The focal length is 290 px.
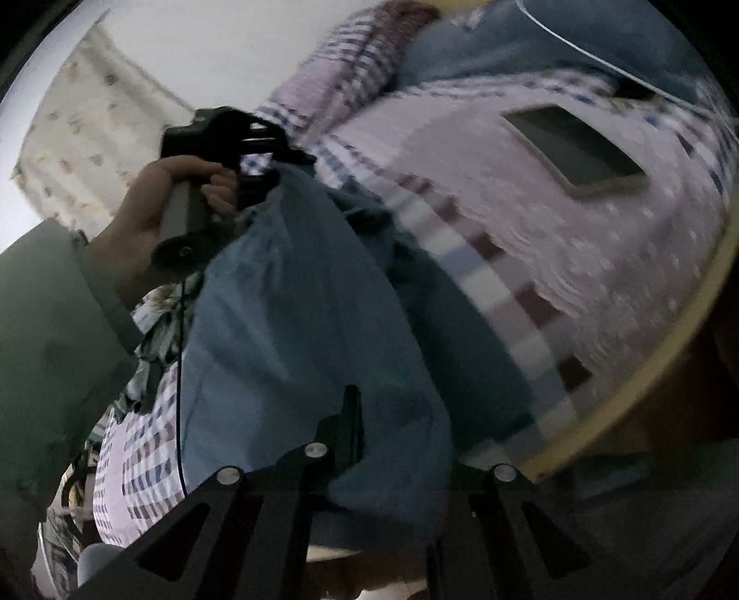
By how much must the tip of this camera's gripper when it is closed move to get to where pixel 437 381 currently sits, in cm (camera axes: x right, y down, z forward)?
(3.4, -0.7, 0.4)

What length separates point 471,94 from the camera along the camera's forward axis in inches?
15.28

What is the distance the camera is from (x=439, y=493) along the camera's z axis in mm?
64

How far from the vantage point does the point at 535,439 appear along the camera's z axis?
0.333 feet

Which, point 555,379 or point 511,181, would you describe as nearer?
point 555,379

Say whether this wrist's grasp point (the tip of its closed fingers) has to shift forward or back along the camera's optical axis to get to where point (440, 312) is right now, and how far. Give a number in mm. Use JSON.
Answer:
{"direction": "forward", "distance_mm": 23}

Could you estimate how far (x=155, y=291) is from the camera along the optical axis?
1.851ft

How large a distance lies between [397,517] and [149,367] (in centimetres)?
50.0

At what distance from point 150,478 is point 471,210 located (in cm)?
51.2

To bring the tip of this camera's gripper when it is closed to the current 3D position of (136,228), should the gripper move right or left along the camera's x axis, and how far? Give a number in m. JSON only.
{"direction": "left", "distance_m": 0.155}

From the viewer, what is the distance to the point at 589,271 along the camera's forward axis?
0.120 metres

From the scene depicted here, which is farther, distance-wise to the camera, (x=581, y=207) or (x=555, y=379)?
(x=581, y=207)

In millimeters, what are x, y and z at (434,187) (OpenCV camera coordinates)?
(60, -116, 224)

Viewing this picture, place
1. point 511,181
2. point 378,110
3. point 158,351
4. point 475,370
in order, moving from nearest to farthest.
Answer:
point 475,370 < point 511,181 < point 158,351 < point 378,110

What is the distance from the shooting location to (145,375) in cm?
37.6

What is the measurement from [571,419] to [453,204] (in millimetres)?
169

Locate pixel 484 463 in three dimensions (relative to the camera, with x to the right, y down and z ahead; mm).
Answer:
(53, 63, 106)

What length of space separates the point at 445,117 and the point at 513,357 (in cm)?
44.7

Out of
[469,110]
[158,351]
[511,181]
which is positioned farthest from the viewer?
[158,351]

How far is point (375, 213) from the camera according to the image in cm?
22.6

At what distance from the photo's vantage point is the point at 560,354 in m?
0.113

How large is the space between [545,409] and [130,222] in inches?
10.42

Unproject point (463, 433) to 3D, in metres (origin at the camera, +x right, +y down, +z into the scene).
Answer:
(0.045, 0.051, 0.117)

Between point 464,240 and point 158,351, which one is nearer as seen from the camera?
point 464,240

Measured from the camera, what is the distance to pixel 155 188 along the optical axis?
144mm

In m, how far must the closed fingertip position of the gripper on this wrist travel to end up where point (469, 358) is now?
0.053

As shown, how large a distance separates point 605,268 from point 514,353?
0.076 meters
